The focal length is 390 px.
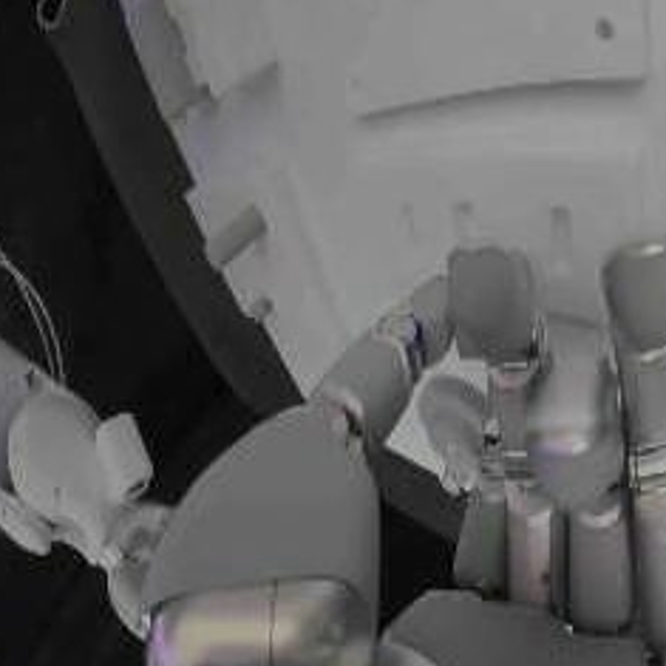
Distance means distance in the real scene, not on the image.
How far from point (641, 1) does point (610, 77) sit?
0.019 meters

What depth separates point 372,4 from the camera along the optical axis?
0.117m

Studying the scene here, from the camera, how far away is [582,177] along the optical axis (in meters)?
0.092

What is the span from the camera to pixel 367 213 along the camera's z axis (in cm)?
18.2

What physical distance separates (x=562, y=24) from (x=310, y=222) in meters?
0.163

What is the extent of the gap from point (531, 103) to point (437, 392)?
138mm

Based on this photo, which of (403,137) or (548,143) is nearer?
(548,143)

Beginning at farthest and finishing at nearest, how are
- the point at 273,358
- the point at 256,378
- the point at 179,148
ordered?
the point at 256,378 → the point at 273,358 → the point at 179,148

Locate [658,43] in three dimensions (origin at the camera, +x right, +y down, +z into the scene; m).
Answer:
(0.077, -0.064, 0.064)

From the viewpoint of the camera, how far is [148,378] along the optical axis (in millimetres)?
1387

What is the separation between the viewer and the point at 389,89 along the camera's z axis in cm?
13.1

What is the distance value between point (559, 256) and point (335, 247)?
13.1cm

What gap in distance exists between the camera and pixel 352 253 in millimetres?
209

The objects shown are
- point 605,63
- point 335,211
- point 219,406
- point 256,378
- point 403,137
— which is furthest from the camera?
point 219,406

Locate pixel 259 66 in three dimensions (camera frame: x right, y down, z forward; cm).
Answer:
(-4.0, -10.1, 17.2)

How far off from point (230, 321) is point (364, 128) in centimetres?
36.9

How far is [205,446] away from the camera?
4.895 feet

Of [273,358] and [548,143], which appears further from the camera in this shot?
[273,358]

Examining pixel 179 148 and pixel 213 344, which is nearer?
pixel 179 148

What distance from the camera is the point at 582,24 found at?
0.073 m

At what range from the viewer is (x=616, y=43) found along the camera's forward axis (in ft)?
0.225

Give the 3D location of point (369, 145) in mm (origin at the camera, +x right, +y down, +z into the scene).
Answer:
(14, -65, 162)
